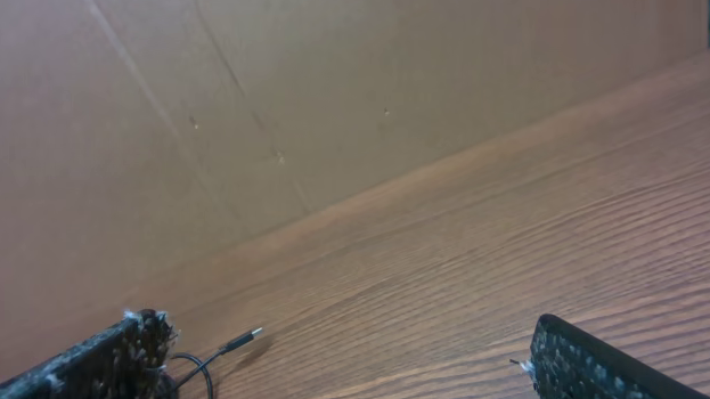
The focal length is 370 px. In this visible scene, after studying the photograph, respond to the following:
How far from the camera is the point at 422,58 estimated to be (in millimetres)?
555

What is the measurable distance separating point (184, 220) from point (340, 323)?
422mm

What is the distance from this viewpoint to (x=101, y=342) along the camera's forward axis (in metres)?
0.072

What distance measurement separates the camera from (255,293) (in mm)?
511

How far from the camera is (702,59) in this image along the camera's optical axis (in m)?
0.527

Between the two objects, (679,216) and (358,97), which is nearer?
(679,216)

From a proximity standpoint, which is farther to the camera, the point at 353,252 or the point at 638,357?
the point at 353,252

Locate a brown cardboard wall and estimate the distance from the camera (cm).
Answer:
(334,95), 57.9 cm

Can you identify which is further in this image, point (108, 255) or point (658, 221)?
point (108, 255)

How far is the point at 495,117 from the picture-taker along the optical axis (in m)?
0.590

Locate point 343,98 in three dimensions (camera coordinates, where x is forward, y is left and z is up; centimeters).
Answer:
(58.0, 1.8, 15.9)

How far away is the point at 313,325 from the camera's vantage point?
1.313 feet

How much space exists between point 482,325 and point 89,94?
65.4 cm

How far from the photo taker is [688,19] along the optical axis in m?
0.531

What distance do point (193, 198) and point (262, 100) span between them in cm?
22.2

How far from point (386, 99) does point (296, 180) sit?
20.3 cm

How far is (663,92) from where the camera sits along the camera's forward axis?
49.6cm

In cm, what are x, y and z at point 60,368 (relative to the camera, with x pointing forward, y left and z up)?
(6.4, 5.1, -3.0)
